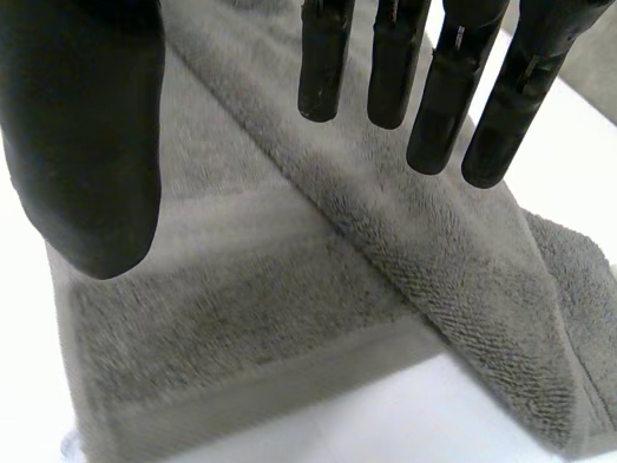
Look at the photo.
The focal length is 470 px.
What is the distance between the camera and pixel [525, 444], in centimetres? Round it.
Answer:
It's roughly 20cm from the lens.
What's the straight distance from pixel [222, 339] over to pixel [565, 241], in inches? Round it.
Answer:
They're about 9in apart.
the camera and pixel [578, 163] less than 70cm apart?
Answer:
yes
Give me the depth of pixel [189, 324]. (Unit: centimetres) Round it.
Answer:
Pixel [189, 324] sits about 18cm away.
